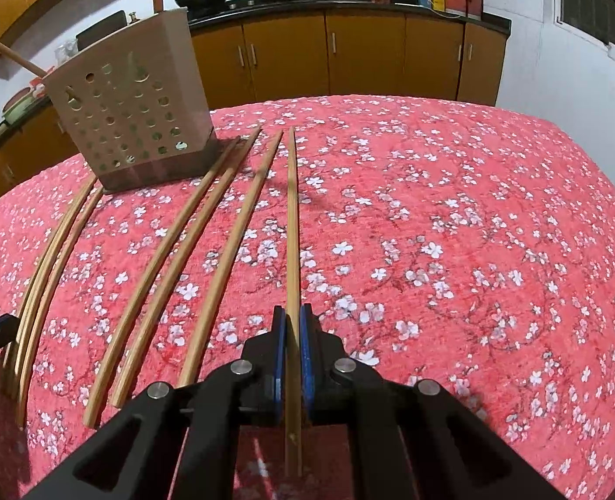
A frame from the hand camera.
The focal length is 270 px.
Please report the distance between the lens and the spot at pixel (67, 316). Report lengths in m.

roughly 0.131 m

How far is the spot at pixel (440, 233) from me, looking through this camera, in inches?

roughly 6.3 in

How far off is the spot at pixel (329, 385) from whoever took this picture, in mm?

roughly 72 mm

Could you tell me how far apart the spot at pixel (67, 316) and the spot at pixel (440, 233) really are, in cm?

roughly 26.5 cm

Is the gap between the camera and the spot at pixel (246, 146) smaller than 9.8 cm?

no

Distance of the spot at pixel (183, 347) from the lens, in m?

roughly 0.122 m

